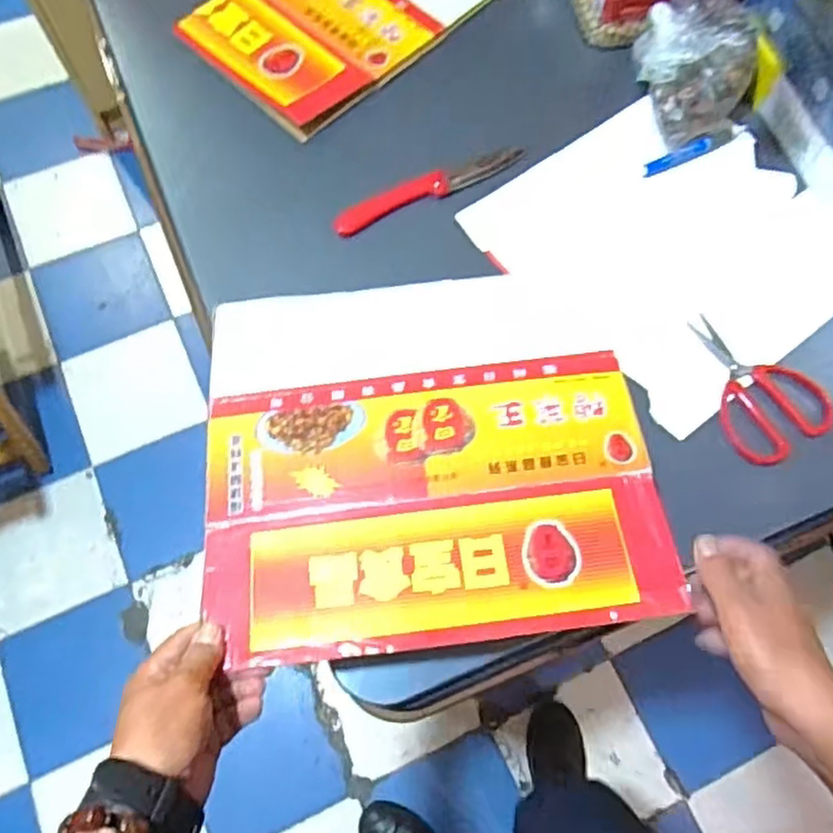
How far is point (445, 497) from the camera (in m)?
0.527
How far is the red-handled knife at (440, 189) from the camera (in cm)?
67.7
